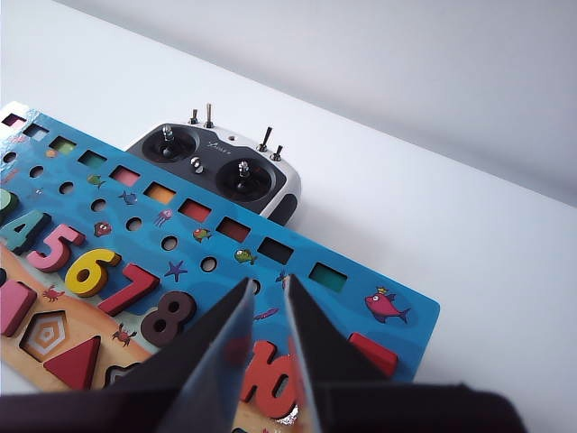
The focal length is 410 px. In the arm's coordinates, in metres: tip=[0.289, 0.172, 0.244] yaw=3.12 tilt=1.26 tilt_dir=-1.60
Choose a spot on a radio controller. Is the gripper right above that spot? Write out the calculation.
Radio controller: pixel (218, 168)
Going straight down, the gripper lands: below the image
Error right in the image: about -0.054 m
Error up in the image: about 0.222 m
Image right, in the arm's axes = (cos(yaw), sin(yaw)) = (cos(3.12), sin(3.12)) = (-1.000, 0.022)
Image up, in the arm's axes = (-sin(yaw), cos(yaw)) = (-0.022, -1.000)
Move = error right * image right + error up * image up = -0.054 * (-1.000, 0.022) + 0.222 * (-0.022, -1.000) = (0.049, -0.223) m
Goal = tip + move = (0.289, 0.172) + (0.049, -0.223) = (0.338, -0.051) m
Length of the move = sqrt(0.049^2 + (-0.223)^2) = 0.228 m
Lined up (within 0.02 m)? 0.228 >= 0.02, so no
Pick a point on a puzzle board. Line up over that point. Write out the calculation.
Puzzle board: pixel (397, 317)
Going straight down, the gripper lands: below the image
Error right in the image: about 0.089 m
Error up in the image: about 0.077 m
Image right, in the arm's axes = (cos(yaw), sin(yaw)) = (cos(3.12), sin(3.12)) = (-1.000, 0.022)
Image up, in the arm's axes = (-sin(yaw), cos(yaw)) = (-0.022, -1.000)
Move = error right * image right + error up * image up = 0.089 * (-1.000, 0.022) + 0.077 * (-0.022, -1.000) = (-0.091, -0.075) m
Goal = tip + move = (0.289, 0.172) + (-0.091, -0.075) = (0.198, 0.097) m
Length of the move = sqrt((-0.091)^2 + (-0.075)^2) = 0.118 m
Lined up before the move (within 0.02 m)? 0.118 >= 0.02, so no
